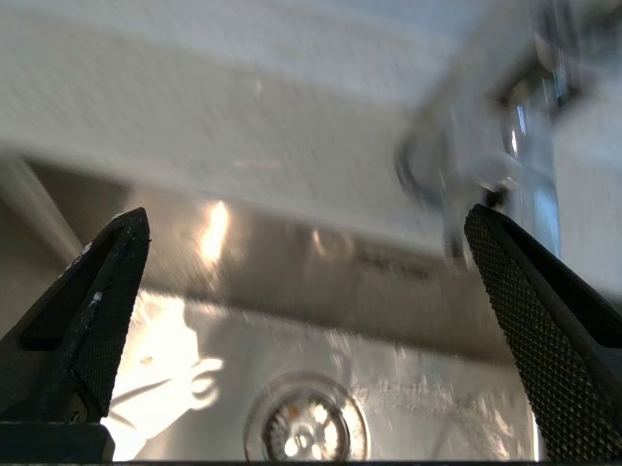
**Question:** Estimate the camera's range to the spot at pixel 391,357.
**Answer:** approx. 47.9 centimeters

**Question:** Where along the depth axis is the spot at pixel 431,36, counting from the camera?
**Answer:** approx. 25.8 centimeters

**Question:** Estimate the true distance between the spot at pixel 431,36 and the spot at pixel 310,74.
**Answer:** approx. 7.7 centimeters

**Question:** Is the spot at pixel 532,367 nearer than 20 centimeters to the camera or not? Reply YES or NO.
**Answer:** YES

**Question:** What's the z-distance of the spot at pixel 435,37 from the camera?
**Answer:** approx. 26.0 centimeters

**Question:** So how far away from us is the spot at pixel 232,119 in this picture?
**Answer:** approx. 28.4 centimeters

